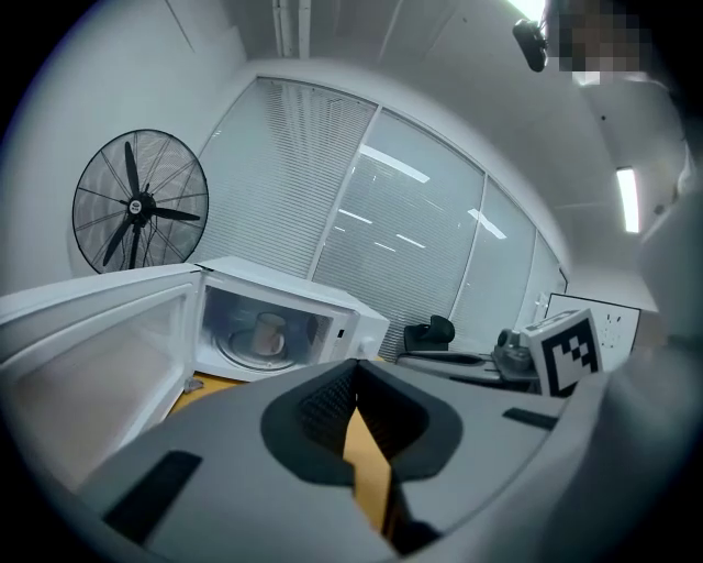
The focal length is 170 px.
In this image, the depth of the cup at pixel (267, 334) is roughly 372 millimetres.
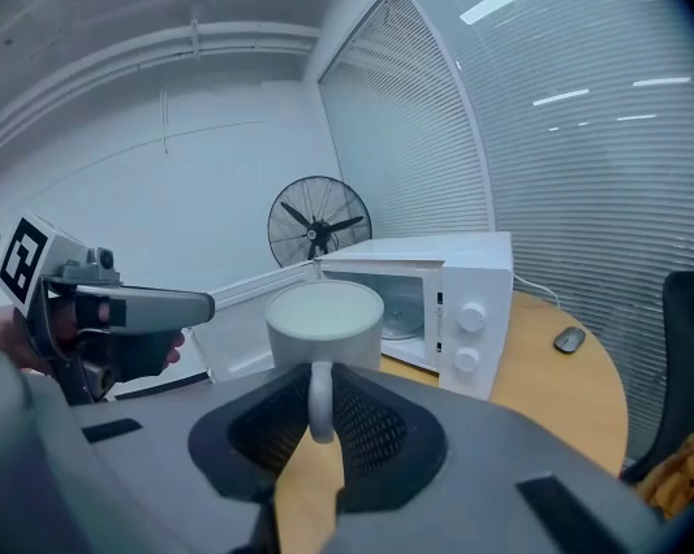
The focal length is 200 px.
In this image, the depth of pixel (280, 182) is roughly 1516 millimetres.
